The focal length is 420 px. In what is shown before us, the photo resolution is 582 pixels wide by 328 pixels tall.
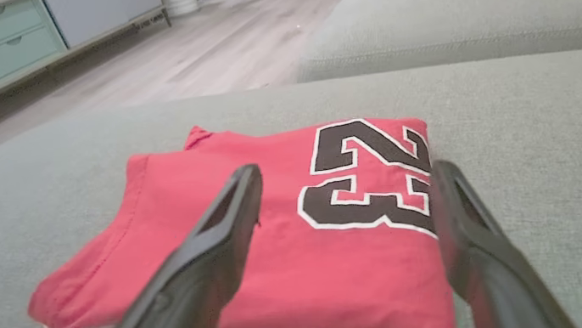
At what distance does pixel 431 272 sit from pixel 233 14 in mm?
3092

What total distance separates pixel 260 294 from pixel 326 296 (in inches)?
1.11

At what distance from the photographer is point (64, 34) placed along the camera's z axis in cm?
236.2

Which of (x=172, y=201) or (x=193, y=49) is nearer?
(x=172, y=201)

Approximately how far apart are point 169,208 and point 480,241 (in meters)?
0.214

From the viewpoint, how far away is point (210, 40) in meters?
2.512

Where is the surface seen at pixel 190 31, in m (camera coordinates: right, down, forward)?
(-0.680, -0.908, 2.891)

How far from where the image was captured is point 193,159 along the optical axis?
0.969ft

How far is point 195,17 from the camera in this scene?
3336 millimetres

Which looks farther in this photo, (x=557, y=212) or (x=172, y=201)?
(x=172, y=201)

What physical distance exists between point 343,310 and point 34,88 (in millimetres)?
2824

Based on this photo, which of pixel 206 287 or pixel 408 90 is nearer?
pixel 206 287

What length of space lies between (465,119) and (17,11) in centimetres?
245.6

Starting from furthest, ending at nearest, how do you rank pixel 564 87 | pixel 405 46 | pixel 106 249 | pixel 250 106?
1. pixel 405 46
2. pixel 250 106
3. pixel 564 87
4. pixel 106 249

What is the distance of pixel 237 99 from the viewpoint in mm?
478

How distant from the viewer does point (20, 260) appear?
0.321 meters

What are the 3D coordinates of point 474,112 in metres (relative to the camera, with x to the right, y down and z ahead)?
(0.141, -0.039, 0.305)

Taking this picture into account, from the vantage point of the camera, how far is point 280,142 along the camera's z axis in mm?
280

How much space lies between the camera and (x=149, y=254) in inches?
9.69

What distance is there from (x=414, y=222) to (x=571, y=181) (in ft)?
0.342

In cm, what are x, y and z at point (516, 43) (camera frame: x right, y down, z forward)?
(31.9, -17.1, 55.1)

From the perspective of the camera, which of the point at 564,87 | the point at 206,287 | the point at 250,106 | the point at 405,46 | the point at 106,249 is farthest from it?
the point at 405,46

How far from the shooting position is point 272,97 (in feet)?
1.506
